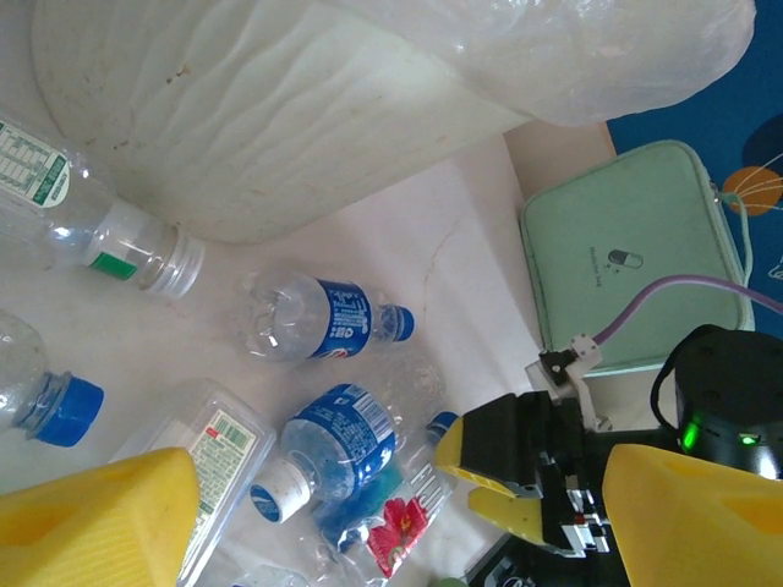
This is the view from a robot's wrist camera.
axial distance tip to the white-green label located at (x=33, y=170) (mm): 141
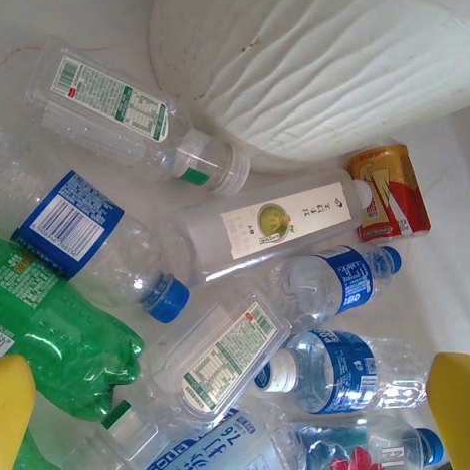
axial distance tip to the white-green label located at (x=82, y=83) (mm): 182
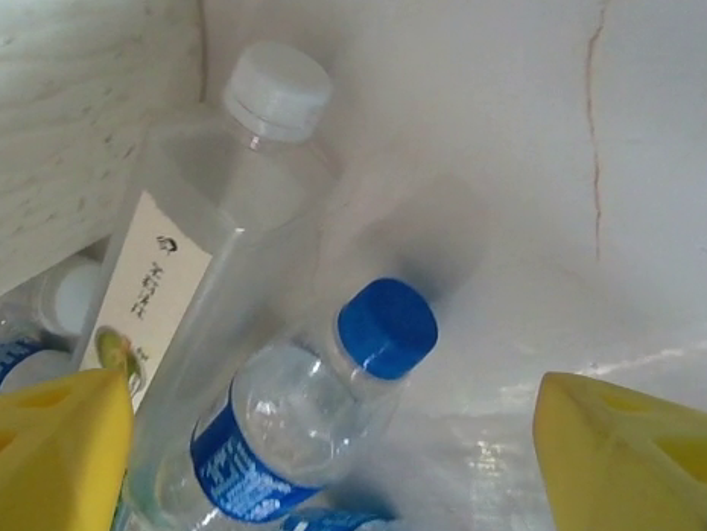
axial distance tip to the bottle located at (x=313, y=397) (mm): 78
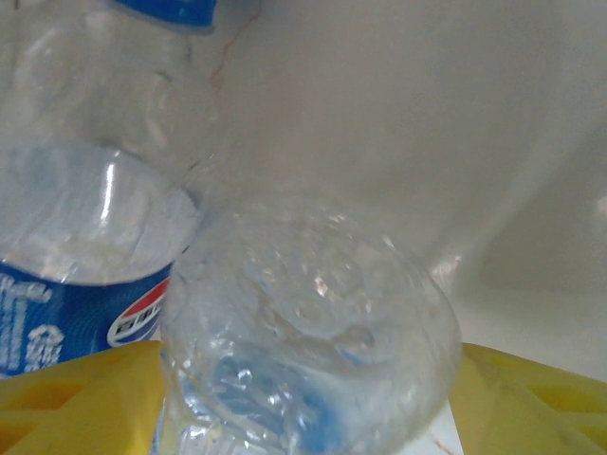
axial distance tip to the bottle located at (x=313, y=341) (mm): 8
